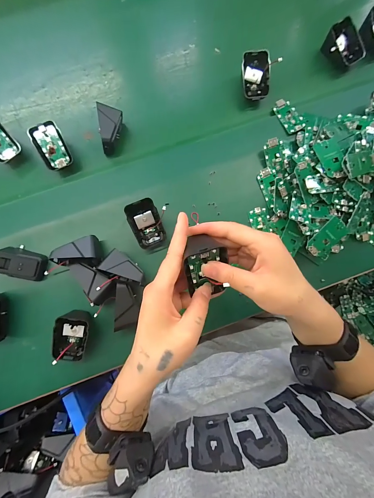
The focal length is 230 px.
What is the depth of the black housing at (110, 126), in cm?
37.0
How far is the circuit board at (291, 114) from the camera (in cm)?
38.8
